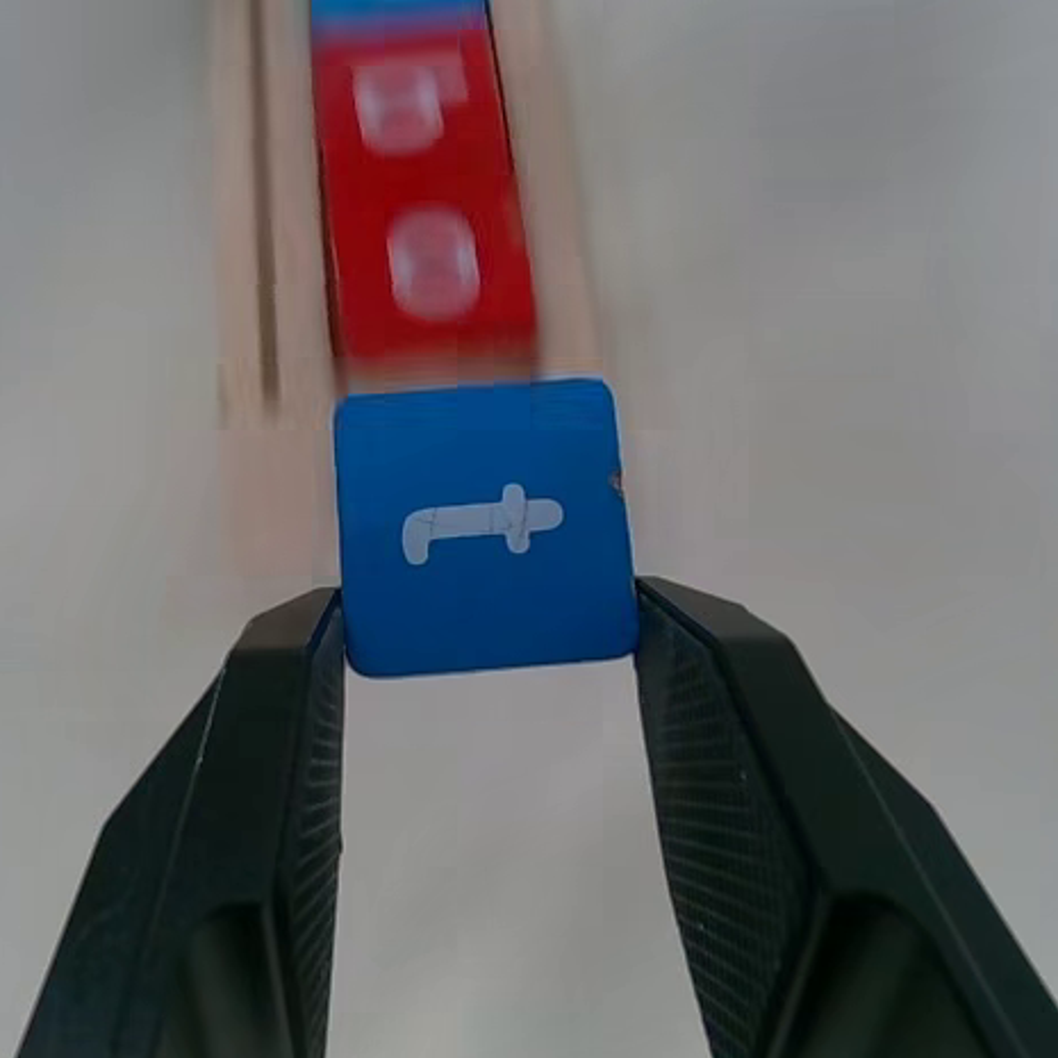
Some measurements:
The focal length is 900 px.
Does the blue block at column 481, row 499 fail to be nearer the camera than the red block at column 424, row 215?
No
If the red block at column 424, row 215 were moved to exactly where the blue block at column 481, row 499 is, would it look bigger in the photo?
Yes
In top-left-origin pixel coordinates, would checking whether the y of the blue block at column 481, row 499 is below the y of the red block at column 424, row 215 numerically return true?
No
